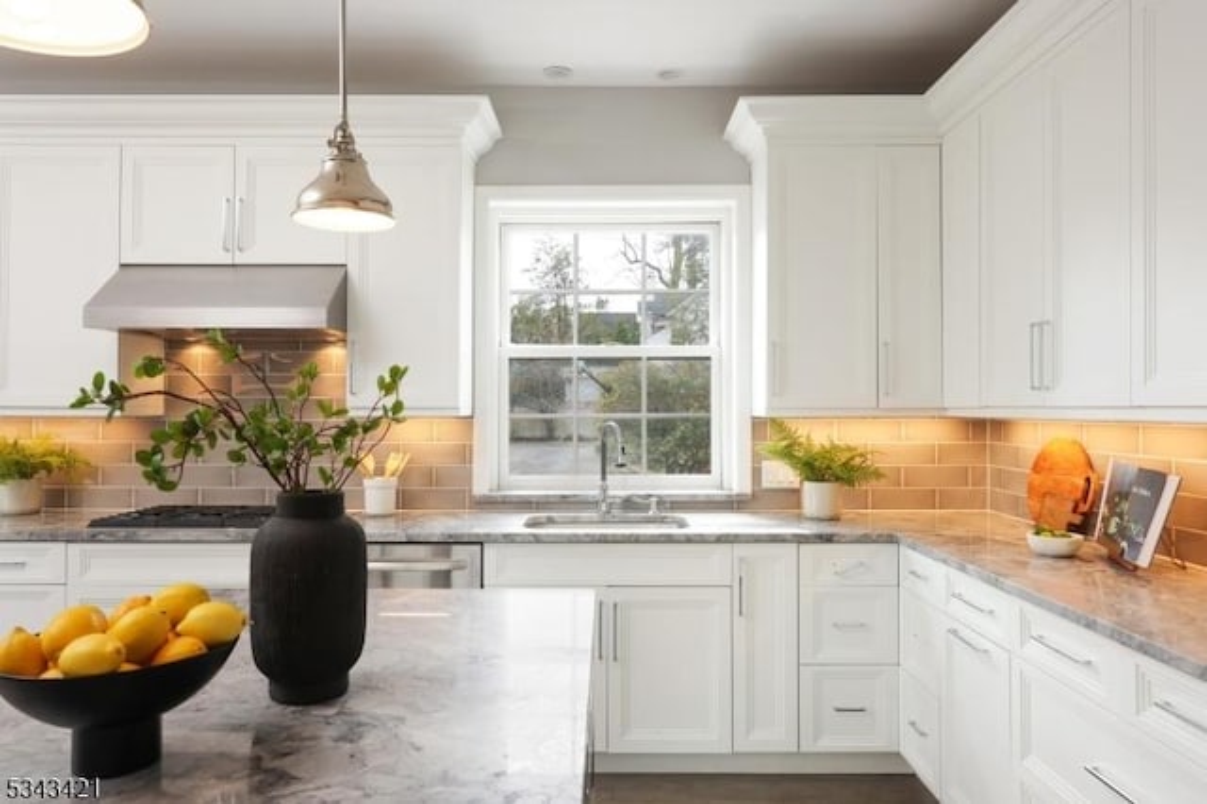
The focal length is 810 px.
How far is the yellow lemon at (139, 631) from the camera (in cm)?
99.9
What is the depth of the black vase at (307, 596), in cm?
122.9
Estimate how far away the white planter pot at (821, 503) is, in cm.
318.4
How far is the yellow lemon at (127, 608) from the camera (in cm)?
110.8
